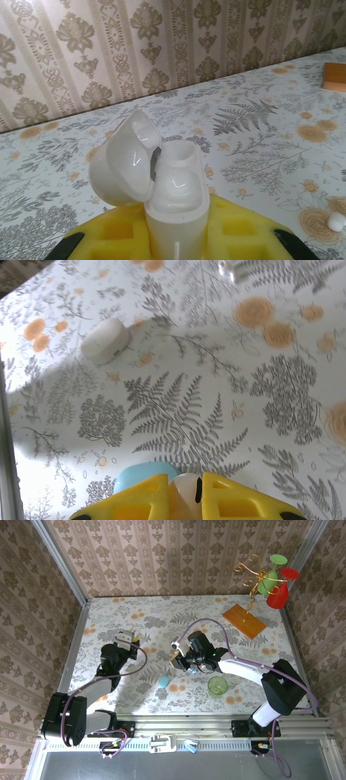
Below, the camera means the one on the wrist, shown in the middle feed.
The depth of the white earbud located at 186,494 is 8 cm.
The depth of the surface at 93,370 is 31 cm.
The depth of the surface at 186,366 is 26 cm.
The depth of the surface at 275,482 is 19 cm.
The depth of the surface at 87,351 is 29 cm.
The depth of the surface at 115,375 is 29 cm.
